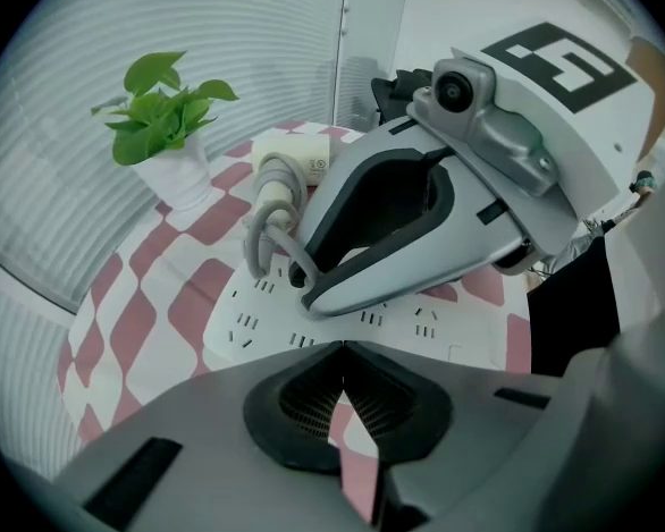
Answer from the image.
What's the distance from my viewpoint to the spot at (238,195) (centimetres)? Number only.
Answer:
23.0
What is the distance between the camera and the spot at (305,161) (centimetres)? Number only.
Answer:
19.4
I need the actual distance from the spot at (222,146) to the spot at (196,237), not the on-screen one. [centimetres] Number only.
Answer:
32.7
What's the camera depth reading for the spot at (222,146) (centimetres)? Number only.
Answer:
34.2
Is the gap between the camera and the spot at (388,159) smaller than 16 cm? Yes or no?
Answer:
Yes
